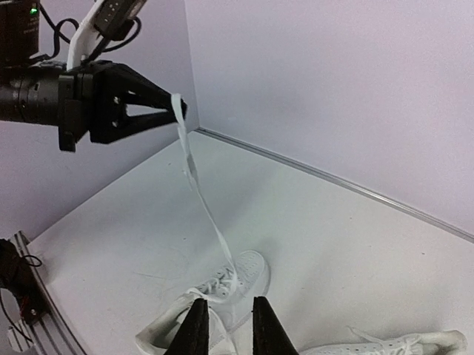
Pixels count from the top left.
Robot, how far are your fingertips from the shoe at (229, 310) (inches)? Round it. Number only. 13
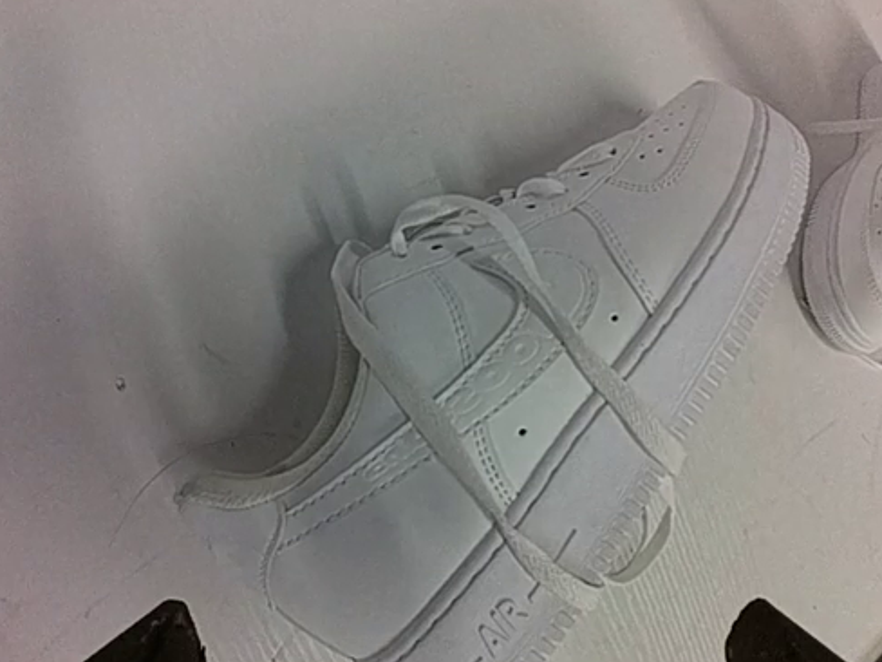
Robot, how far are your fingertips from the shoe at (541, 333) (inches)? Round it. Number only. 4
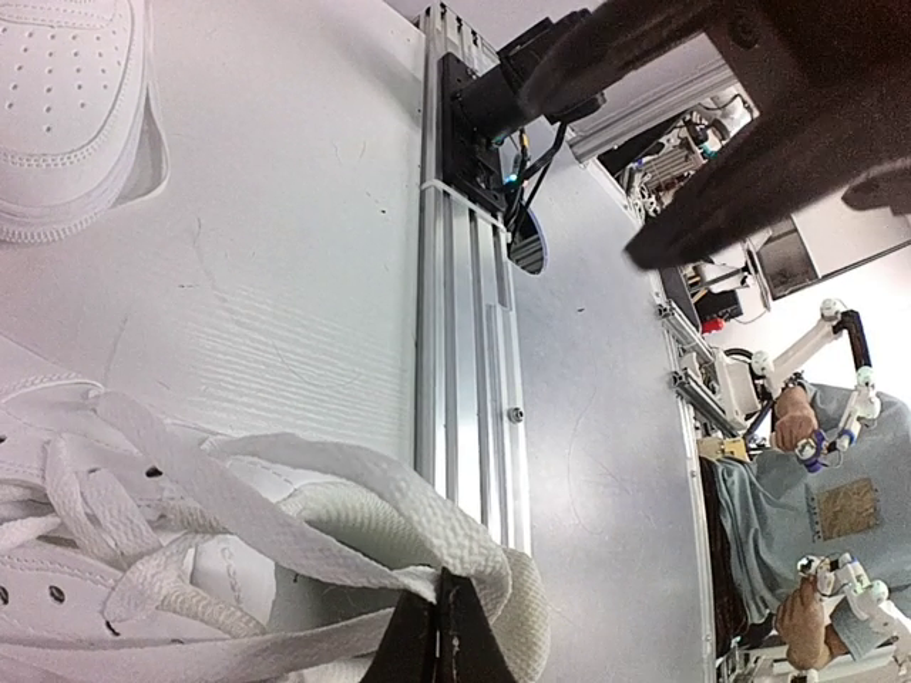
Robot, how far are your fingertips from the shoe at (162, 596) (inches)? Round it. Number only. 2
